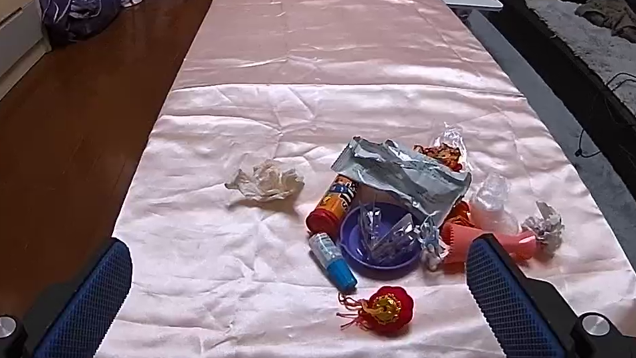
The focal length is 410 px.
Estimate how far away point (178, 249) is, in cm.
35.9
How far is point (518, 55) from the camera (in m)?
1.527
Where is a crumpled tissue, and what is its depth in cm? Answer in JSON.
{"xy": [265, 182], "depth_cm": 39.7}
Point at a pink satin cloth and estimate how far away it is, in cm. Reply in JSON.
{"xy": [301, 68], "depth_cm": 62.5}
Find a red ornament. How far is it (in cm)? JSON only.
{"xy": [384, 306], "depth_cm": 28.4}
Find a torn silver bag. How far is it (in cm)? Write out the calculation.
Location: (401, 174)
Opposite edges: (338, 156), (457, 200)
Size in pixels = √((457 − 338)² + (200 − 156)²) = 127 px
Physical size ≈ 12.4 cm
Distance = focal length × physical size ÷ size in pixels = 410 × 12.4 ÷ 127 = 40.0 cm
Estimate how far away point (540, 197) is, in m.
0.404
